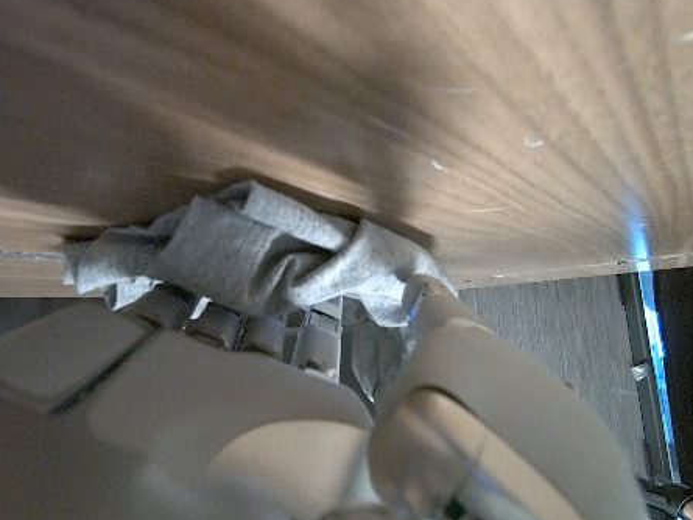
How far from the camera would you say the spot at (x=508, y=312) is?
1.95 m
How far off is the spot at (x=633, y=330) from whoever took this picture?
1.71 m
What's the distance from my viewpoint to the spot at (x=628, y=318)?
1.73 m
